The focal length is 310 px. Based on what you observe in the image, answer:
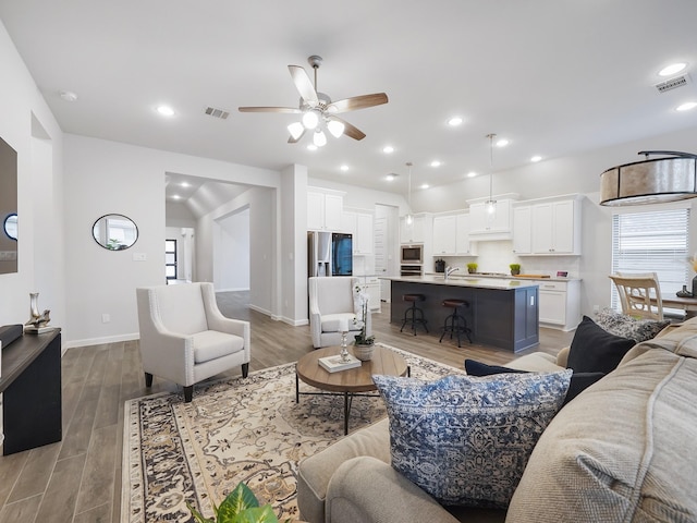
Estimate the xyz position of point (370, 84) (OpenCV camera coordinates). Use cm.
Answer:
(22, -174, 305)

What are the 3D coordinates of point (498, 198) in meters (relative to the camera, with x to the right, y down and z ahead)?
(3.06, -1.28, 6.35)

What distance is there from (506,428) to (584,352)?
115 cm

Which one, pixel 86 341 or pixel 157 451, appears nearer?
pixel 157 451

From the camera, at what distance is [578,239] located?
545 centimetres

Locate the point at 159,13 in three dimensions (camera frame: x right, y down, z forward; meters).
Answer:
(-1.32, -1.73, 2.17)

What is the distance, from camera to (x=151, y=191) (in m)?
4.77

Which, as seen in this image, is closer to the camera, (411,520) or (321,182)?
(411,520)

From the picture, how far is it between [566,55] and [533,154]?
2.82 metres

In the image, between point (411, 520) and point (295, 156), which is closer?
point (411, 520)

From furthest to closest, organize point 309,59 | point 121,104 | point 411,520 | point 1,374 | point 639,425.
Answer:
point 121,104, point 309,59, point 1,374, point 411,520, point 639,425

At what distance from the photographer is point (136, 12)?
216cm

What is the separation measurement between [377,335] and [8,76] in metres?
4.74

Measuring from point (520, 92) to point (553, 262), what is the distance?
12.7 feet

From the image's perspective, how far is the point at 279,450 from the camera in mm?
2023

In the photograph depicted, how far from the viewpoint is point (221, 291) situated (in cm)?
1087

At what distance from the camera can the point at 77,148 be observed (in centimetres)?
427

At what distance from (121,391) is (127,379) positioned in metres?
0.31

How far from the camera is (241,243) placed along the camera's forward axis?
11.4 m

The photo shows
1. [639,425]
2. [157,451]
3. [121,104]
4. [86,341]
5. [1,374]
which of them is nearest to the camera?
[639,425]

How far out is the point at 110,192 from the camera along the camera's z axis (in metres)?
4.48

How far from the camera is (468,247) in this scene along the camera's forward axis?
277 inches

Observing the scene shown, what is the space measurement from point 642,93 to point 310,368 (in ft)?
14.0
